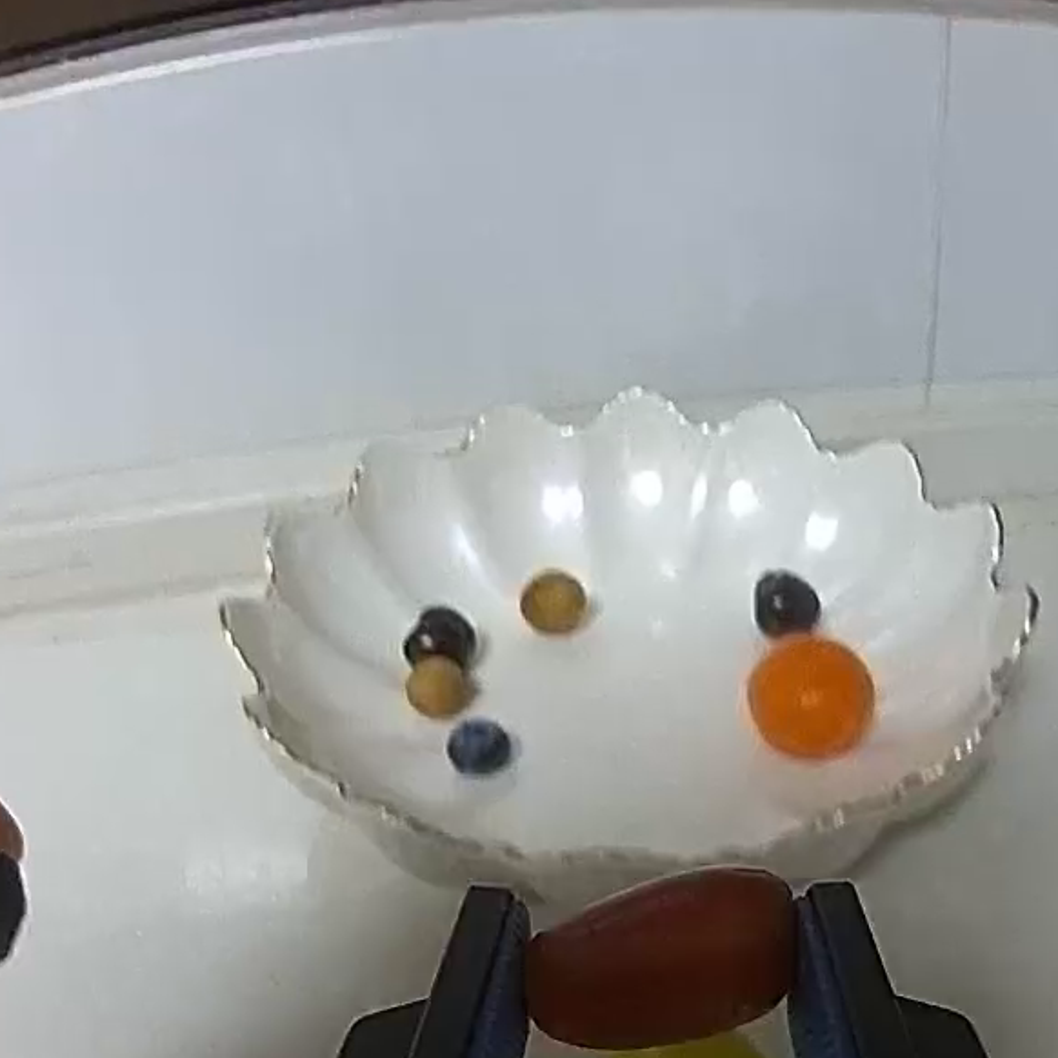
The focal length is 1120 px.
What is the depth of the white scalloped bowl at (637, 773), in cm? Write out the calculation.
Real size ≈ 26.9 cm
Edge pixels: (253, 679), (1033, 606)
Size in the image = sqrt((1033 - 253)^2 + (679 - 606)^2) = 783 px
Distance = focal length * real size / size in the image = 1120 * 26.9 / 783 = 38.5 cm
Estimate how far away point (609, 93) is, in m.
0.444
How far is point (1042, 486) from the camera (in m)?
0.576
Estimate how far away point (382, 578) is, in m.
0.458
